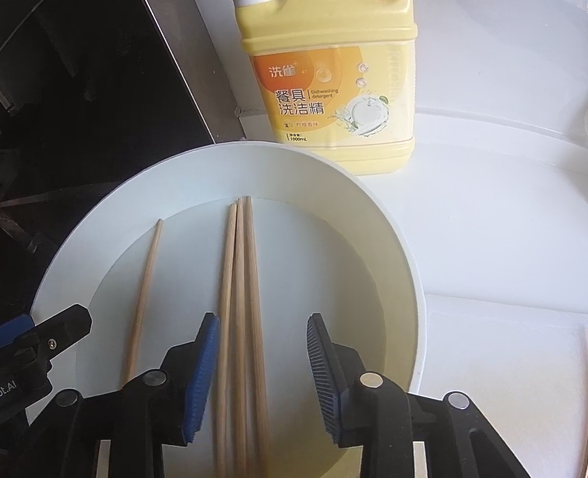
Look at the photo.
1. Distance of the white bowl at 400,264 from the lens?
Roughly 0.151 m
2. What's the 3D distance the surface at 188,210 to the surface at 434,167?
Roughly 0.261 m
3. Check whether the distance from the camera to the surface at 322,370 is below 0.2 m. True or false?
True
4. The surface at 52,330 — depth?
Roughly 0.106 m
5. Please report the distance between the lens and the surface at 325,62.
Roughly 0.194 m
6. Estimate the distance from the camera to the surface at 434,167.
Roughly 0.287 m
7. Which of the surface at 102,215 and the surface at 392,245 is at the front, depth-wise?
The surface at 392,245
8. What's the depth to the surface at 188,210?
Roughly 0.275 m
